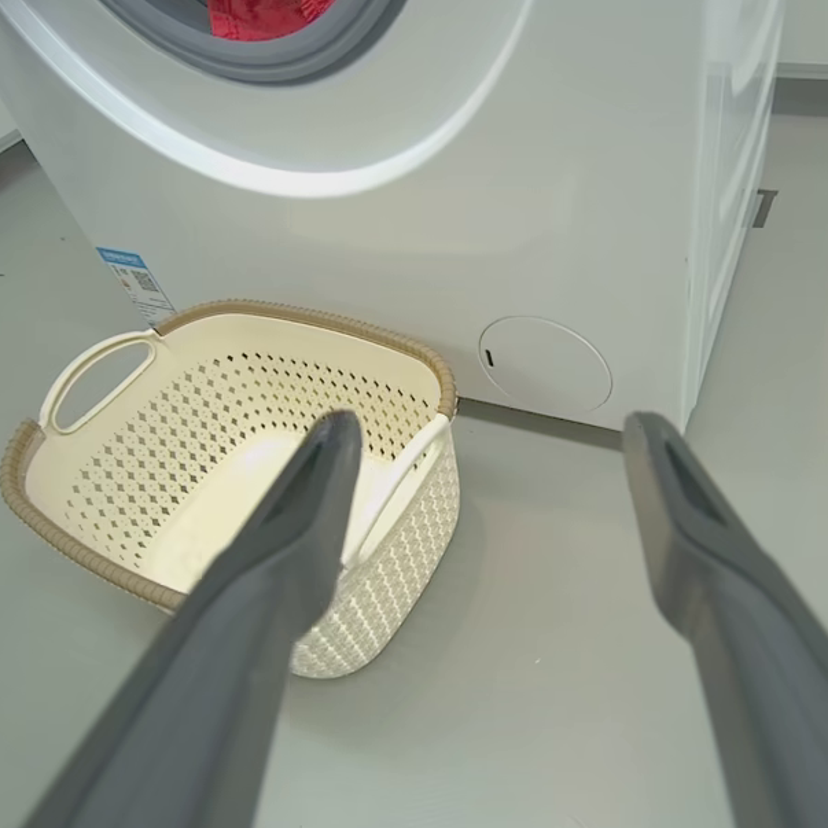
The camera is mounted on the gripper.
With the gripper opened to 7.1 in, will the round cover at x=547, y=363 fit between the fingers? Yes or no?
Yes.
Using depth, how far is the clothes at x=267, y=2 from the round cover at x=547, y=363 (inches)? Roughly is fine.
13 in.
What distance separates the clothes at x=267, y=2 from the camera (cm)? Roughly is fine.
47 cm.
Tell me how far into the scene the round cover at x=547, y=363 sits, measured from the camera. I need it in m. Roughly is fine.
0.49 m.
